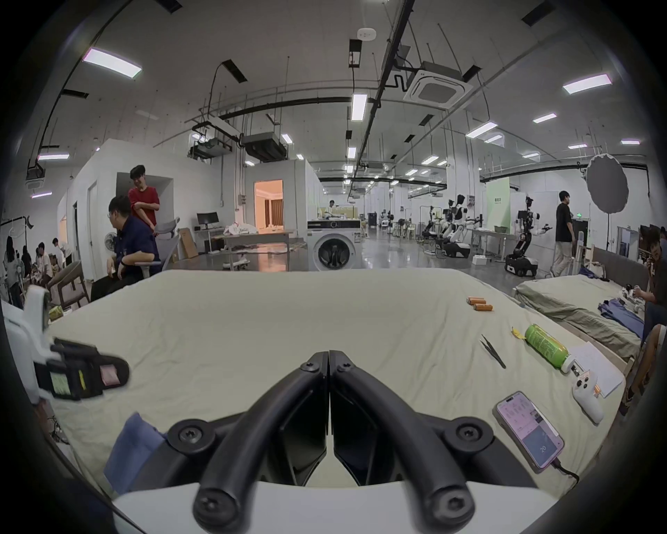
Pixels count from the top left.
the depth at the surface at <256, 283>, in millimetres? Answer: 907 mm.
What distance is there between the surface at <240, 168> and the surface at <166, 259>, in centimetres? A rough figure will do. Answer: 621 cm.
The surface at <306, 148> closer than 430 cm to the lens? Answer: No.
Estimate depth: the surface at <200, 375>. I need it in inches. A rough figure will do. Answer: 12 in.
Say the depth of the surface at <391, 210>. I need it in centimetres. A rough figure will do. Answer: 767 cm.
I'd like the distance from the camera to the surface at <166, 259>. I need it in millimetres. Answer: 1309 mm.
